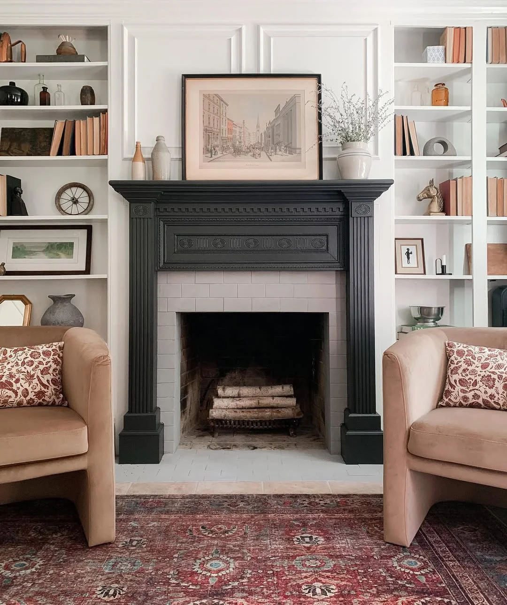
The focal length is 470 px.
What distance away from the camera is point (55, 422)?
5.76 ft

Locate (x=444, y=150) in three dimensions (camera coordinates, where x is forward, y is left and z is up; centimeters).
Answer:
(311, -126, 101)

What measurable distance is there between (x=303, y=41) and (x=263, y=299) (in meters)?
1.64

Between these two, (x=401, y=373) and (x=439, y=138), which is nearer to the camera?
(x=401, y=373)

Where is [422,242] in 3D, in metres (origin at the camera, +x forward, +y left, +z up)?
(3.22, -1.16, 0.41)

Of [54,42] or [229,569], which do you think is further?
[54,42]

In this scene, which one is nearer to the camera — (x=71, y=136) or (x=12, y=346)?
(x=12, y=346)

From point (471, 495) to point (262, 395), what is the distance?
1518 millimetres

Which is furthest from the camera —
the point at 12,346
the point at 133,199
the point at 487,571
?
the point at 133,199

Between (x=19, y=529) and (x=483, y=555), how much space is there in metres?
1.79

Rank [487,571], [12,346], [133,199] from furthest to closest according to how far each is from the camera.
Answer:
[133,199], [12,346], [487,571]

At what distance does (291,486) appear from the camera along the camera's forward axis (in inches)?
93.5

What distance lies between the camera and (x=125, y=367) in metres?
2.90

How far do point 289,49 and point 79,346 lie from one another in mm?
2241

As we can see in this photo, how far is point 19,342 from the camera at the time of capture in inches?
91.4

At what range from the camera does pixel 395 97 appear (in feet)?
10.4

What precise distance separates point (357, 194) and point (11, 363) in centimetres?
204

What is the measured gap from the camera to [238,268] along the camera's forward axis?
286 cm

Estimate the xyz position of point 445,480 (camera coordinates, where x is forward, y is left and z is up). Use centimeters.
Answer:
(206, -84, -78)

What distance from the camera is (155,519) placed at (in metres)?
1.99

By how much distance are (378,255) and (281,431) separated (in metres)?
1.41

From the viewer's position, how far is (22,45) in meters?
3.02

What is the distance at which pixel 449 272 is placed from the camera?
10.6 feet
